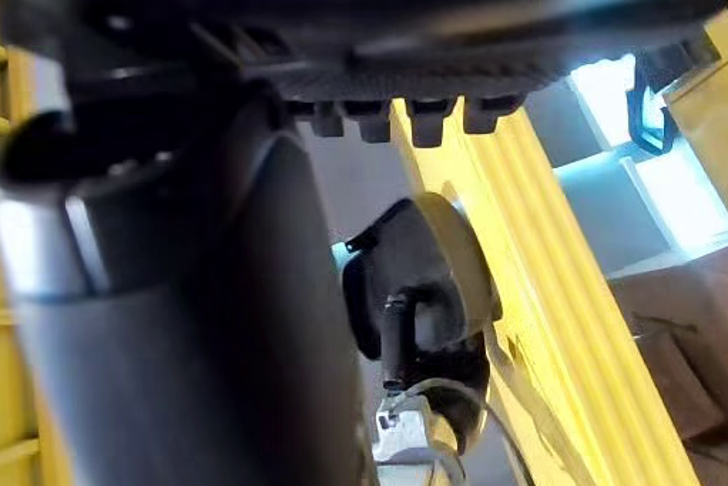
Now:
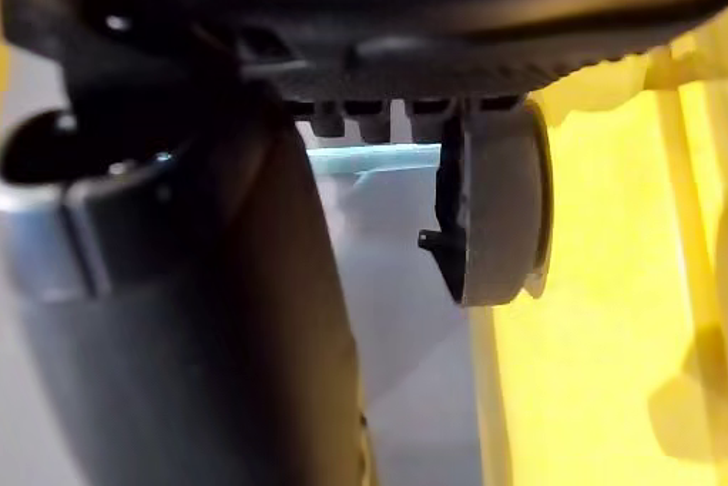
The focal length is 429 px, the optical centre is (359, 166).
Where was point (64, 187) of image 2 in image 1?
on the gripper
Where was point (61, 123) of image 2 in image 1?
on the gripper
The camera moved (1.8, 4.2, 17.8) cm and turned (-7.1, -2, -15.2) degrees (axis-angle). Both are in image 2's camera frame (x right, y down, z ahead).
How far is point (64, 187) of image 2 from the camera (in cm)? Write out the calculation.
In image 1: it moves with the camera, so can't triangulate
Depth by eye ≈ 5.0 cm
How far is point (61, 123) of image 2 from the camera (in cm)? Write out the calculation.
In image 1: it moves with the camera, so can't triangulate
Depth by eye ≈ 5.7 cm
